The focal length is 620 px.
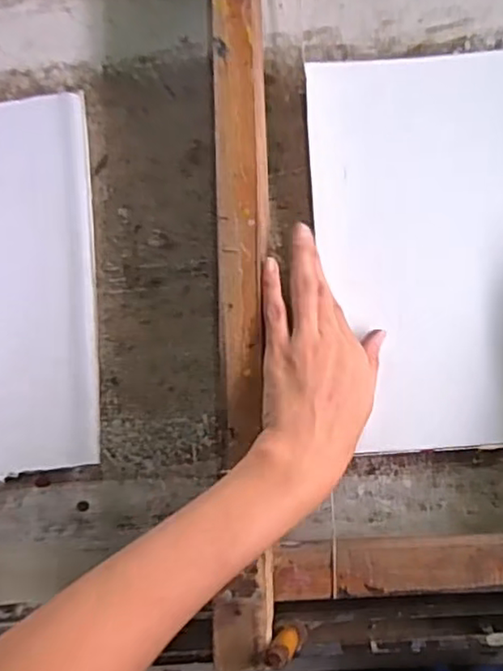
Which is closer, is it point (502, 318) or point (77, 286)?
point (502, 318)

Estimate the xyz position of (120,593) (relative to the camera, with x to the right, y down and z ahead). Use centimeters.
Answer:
(-5.7, 12.1, 29.8)

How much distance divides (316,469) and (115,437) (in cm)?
16.6

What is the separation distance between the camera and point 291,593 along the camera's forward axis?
35.7 centimetres

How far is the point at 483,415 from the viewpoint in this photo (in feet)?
1.260

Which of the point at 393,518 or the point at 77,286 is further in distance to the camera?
the point at 77,286

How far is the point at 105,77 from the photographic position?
50.3 centimetres

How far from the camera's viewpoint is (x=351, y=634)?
368 mm

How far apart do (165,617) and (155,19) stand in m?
0.423

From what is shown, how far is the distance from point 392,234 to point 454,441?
14.8 cm

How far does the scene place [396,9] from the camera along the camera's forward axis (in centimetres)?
46.5

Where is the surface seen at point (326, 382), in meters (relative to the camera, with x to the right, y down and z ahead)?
(0.047, 0.029, 0.364)

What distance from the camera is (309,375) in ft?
1.196

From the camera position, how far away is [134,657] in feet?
0.974

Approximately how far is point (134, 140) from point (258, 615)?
0.342 meters

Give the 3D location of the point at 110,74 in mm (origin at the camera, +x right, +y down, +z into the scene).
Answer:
(-97, -192, 503)

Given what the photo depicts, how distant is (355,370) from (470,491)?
0.387 ft

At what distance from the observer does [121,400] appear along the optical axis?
45.5cm

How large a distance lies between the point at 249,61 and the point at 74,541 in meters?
0.341

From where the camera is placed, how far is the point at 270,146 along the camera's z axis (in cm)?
46.1
